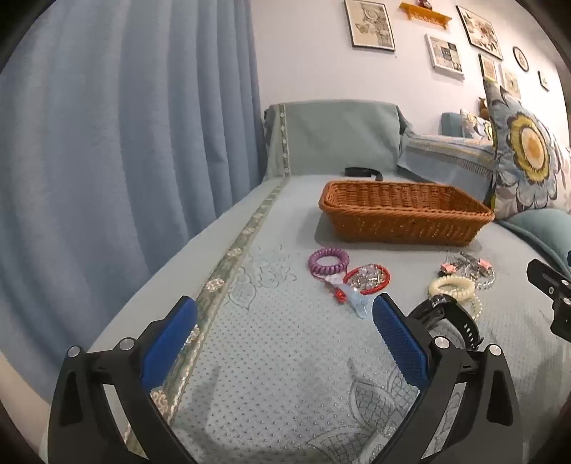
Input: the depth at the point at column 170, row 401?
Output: Its depth is about 12 cm.
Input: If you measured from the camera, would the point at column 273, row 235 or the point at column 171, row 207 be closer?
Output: The closer one is the point at column 273, row 235.
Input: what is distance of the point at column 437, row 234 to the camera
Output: Somewhere near 27 cm.
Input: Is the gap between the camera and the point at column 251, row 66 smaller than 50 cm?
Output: No.
